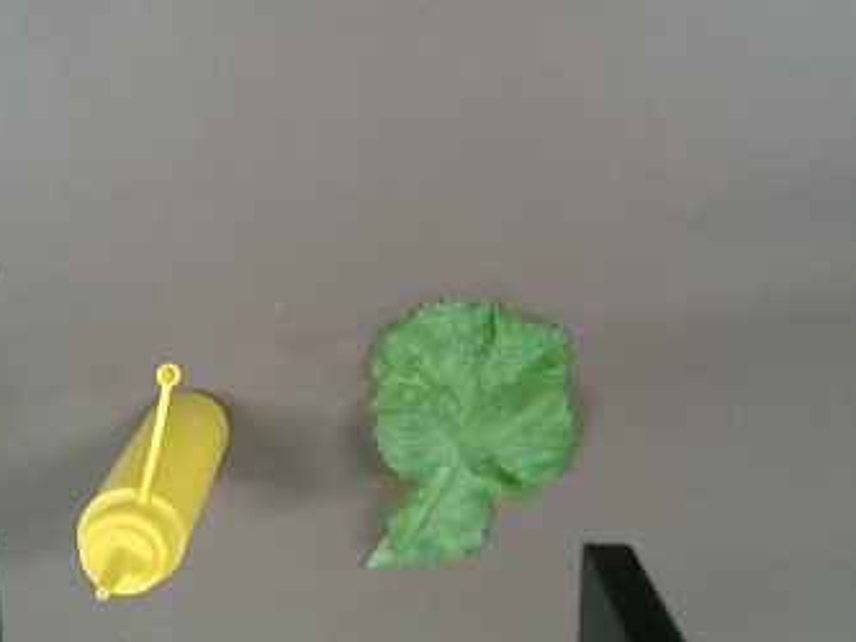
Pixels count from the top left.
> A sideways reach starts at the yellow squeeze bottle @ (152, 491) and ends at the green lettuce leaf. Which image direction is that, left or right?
Right
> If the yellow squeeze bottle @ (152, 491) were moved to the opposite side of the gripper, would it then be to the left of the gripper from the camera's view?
No
